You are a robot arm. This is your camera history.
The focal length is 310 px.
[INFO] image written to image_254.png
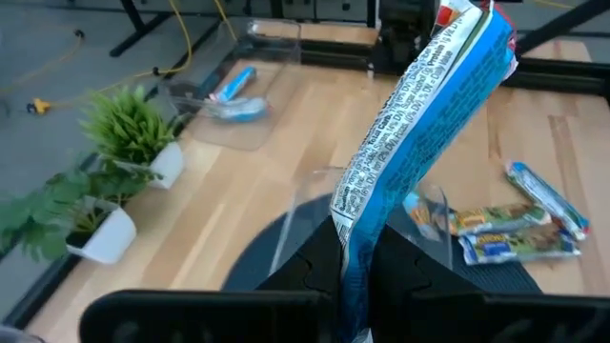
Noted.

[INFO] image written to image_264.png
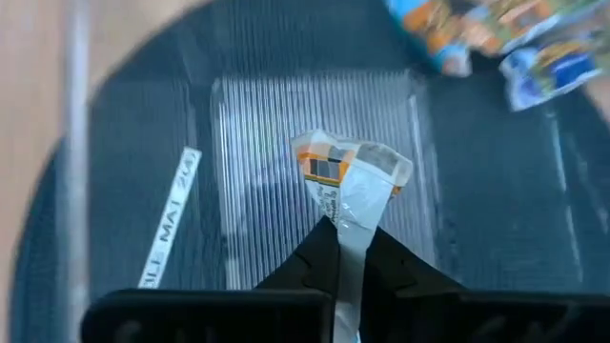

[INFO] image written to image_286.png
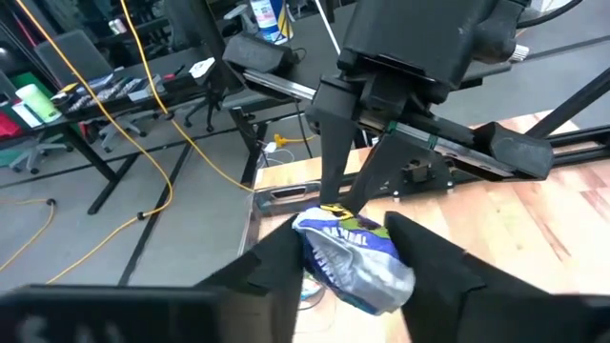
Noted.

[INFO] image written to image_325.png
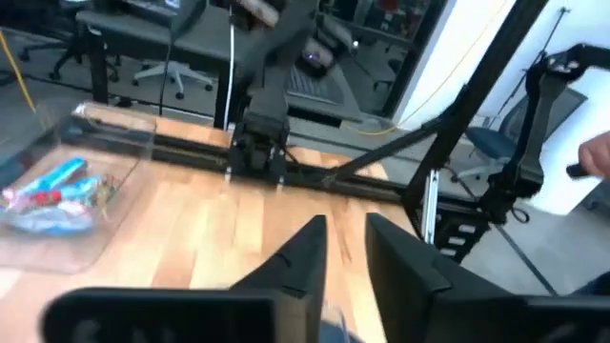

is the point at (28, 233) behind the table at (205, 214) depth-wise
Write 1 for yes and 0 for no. 0
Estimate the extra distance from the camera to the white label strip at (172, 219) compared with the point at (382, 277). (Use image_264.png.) Roughly 4.0 inches.
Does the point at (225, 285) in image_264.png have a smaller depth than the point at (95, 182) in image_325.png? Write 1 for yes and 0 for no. 1
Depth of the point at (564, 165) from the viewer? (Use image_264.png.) Roughly 7.7 inches.
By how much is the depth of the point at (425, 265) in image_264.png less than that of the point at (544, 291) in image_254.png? 11.0 inches.
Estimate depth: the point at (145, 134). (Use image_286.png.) Roughly 131.9 inches.
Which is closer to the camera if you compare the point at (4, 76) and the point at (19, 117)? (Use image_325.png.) The point at (19, 117).
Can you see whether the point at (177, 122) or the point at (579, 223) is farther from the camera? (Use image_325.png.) The point at (579, 223).
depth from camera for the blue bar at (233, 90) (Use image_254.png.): Roughly 23.8 inches.
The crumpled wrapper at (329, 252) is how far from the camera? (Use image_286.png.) Roughly 3.5 inches.
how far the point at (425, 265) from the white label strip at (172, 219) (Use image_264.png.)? Roughly 5.5 inches.
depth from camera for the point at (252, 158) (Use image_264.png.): Roughly 6.8 inches.
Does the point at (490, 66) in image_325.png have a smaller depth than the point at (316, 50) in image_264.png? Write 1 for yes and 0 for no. 0
